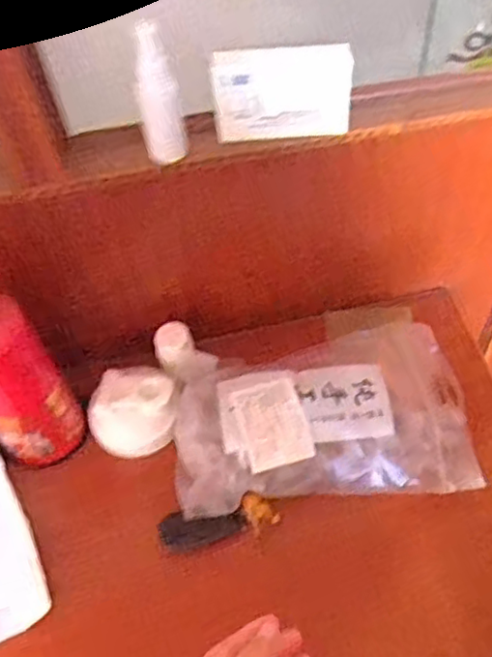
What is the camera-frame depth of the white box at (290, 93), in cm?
50.0
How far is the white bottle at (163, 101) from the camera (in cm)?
47.7
